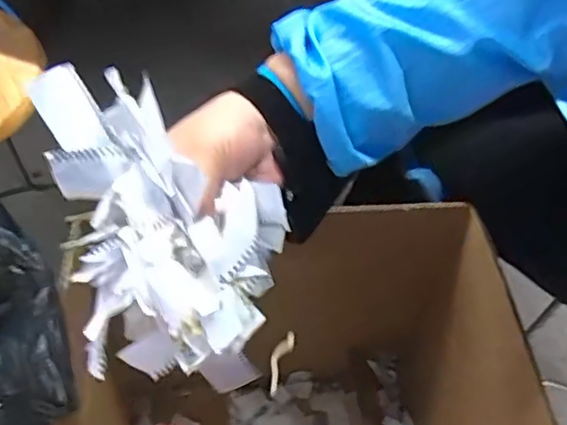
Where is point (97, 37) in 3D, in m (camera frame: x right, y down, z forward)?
(-0.491, -0.461, 1.566)

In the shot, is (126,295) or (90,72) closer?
(126,295)

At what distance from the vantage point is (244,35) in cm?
175.4

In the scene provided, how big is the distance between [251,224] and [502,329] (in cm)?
29.0

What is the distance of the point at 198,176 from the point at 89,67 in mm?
1375

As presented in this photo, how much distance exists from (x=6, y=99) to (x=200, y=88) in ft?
3.593

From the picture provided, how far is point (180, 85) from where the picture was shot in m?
1.726

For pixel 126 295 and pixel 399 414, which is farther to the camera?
pixel 399 414

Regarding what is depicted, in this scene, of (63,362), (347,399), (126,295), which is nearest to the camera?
(126,295)

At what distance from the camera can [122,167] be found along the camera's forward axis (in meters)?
0.323

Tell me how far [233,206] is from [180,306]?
2.75 inches

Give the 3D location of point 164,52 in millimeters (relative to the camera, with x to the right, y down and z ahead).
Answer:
(-338, -453, 1682)

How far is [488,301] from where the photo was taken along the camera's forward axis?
1.783ft

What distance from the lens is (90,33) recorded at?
1.554m

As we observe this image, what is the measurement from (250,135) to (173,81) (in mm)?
1428

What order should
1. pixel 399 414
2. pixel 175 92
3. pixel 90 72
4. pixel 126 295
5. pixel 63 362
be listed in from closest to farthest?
pixel 126 295
pixel 63 362
pixel 399 414
pixel 90 72
pixel 175 92

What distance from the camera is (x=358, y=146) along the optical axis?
0.386 meters

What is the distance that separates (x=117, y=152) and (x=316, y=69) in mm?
125

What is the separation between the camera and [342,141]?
0.369 meters

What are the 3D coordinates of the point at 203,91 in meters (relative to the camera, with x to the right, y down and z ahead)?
(-0.234, -0.355, 1.743)

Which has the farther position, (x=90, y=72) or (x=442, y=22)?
(x=90, y=72)

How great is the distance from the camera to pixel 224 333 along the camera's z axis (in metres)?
0.322

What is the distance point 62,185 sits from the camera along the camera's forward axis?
0.332 metres
